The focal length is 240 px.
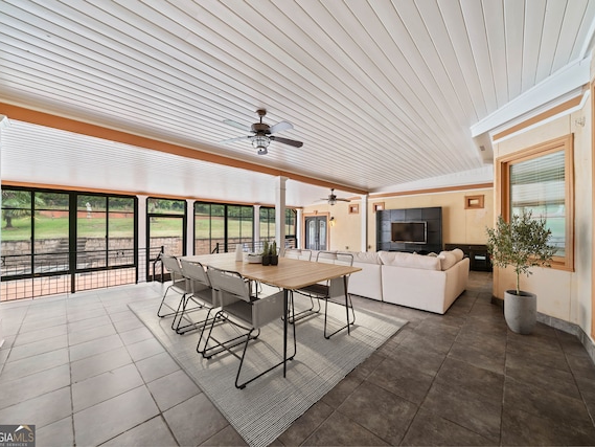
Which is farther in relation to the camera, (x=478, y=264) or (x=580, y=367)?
(x=478, y=264)

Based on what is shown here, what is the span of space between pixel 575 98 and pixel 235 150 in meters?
4.42

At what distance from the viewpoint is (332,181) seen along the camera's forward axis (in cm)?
690

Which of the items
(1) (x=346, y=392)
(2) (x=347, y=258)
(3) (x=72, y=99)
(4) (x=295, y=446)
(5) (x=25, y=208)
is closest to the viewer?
(4) (x=295, y=446)

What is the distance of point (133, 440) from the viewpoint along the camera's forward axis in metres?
1.47

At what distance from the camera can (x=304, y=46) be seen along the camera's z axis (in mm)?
1910

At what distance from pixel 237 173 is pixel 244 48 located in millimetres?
3441

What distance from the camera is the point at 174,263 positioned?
329 centimetres

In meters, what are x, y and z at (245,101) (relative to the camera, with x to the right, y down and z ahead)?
(-0.57, -1.34, 2.62)

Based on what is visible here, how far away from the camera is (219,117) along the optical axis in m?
2.98

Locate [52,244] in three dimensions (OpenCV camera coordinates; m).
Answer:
(-6.23, 0.53, 6.25)

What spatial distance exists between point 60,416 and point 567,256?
495 centimetres

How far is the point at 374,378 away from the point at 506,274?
291 centimetres

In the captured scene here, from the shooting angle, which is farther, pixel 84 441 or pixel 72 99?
pixel 72 99

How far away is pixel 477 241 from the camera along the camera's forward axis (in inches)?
263

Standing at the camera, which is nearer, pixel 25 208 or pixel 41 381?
pixel 41 381

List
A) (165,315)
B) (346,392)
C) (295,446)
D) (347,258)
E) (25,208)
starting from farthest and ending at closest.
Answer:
1. (25,208)
2. (347,258)
3. (165,315)
4. (346,392)
5. (295,446)

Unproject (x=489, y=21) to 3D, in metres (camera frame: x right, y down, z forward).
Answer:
(1.46, -1.53, 1.76)

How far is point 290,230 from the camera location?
40.1 ft

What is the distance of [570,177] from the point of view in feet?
8.71

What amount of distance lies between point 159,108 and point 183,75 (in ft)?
2.52

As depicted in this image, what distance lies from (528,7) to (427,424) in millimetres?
2952

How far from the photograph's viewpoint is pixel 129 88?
2381mm
